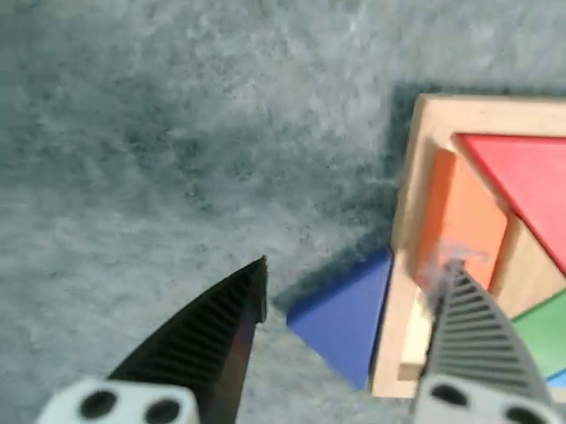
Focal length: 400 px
Seen from the camera, pixel 39,220 lies at a depth of 148mm.
The camera sees pixel 422,192 at a depth of 131mm.
Out of pixel 548,336 and pixel 7,380, closest to the camera is pixel 548,336.
From where the picture was taken, pixel 187,158 is about 136mm away.
From where the picture was taken, pixel 426,56 is about 120mm away.
